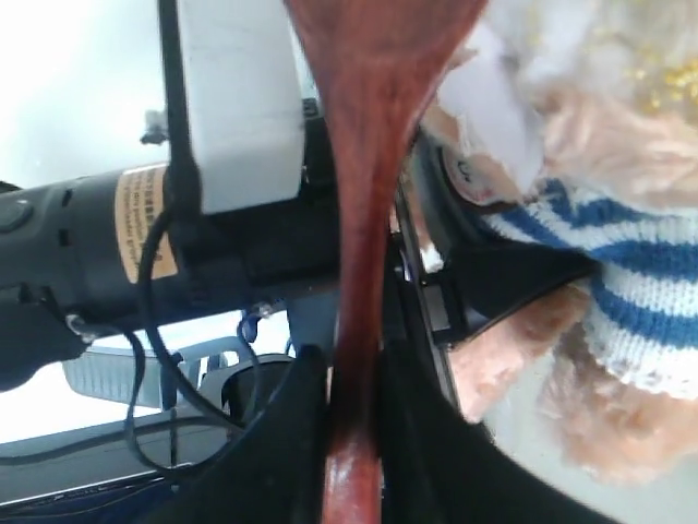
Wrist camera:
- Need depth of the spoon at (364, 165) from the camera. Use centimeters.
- 11.0 centimeters
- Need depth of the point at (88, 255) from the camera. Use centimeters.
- 16.2 centimeters
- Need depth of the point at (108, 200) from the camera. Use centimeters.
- 16.4 centimeters
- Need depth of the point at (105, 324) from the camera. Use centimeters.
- 17.0 centimeters
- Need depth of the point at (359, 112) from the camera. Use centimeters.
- 10.8 centimeters
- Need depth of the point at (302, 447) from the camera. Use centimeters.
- 8.0 centimeters
